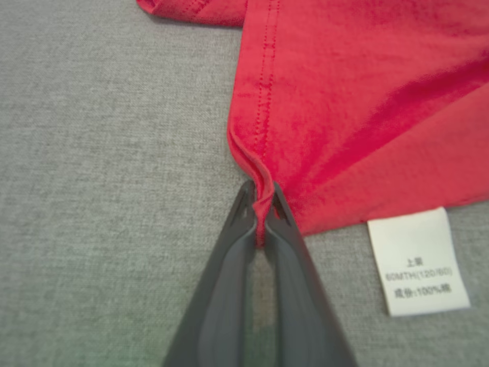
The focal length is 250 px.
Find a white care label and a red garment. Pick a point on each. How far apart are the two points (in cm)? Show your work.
White care label: at (409, 237), depth ~ 8.9 cm
Red garment: at (405, 115), depth ~ 12.0 cm
Difference across the image ~ 5.5 cm
Depth difference = 12.0 - 8.9 = 3.1 cm
Straight-line distance = sqrt(difference across the image**2 + depth difference**2) = sqrt(5.5**2 + 3.1**2) = 6.3 cm
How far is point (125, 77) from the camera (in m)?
0.121
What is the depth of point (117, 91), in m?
0.116
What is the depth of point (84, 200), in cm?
9.0
